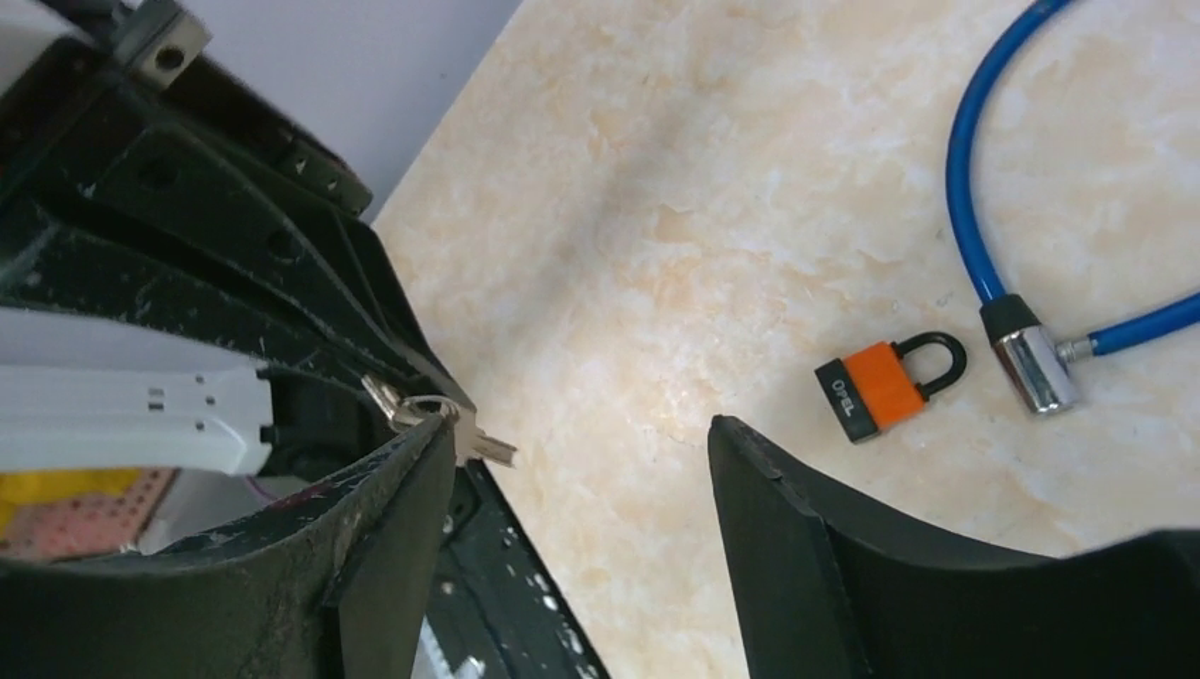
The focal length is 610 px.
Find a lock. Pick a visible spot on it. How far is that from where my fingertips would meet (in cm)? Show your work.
Where the fingertips would meet: at (584, 428), depth: about 14.9 cm
Lock: at (876, 396), depth: about 32.3 cm
Ahead = object depth - fingertip depth = 32.3 - 14.9 = 17.4 cm
Right of the fingertips: about 15.0 cm
Down from the fingertips: about 0.8 cm
Distance = sqrt(ahead^2 + right^2 + down^2) = sqrt(17.4^2 + 15.0^2 + 0.8^2) = 23.0 cm
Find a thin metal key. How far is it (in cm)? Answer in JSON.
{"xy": [477, 446], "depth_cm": 20.7}
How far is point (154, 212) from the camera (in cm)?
13.1
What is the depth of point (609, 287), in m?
0.468
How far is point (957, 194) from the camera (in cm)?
33.1
